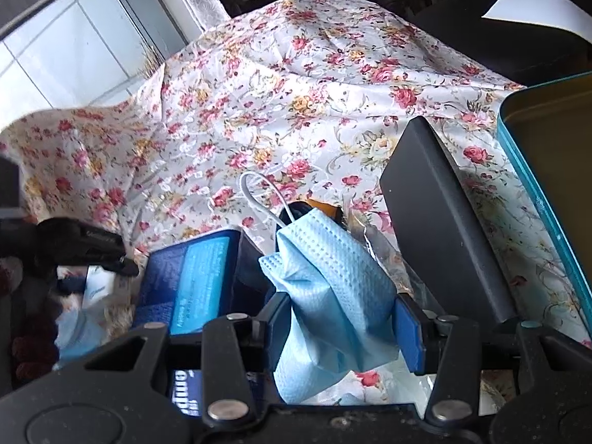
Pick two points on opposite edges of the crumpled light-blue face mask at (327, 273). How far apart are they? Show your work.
Physical size ≈ 6.5 cm
Edges: (318, 210), (342, 378)
Apparent size = √((342 − 318)² + (378 − 210)²) = 170 px
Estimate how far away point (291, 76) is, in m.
0.465
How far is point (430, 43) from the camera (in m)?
0.520
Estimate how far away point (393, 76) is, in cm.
41.1
